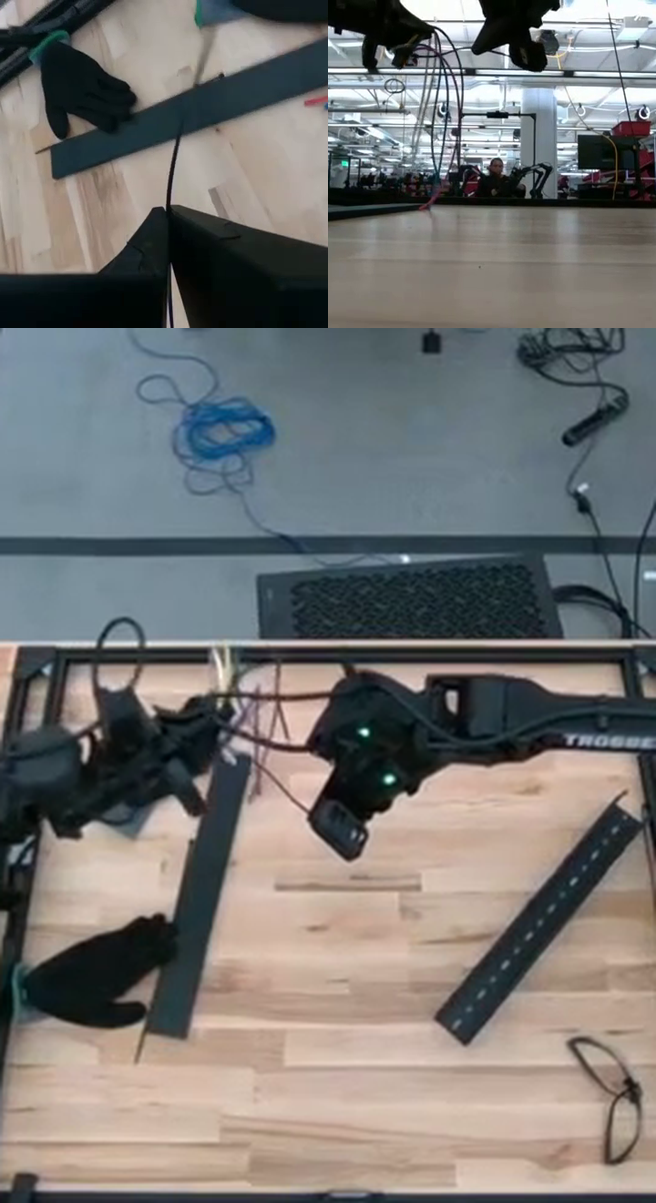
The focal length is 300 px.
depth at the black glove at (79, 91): 41 cm.
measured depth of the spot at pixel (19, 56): 49 cm.
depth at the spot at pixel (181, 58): 38 cm.
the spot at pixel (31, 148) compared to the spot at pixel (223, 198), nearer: The spot at pixel (223, 198).
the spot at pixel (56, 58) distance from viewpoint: 43 cm.
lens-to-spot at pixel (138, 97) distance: 40 cm.
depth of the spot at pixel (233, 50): 36 cm.
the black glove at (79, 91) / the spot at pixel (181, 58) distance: 15 cm.
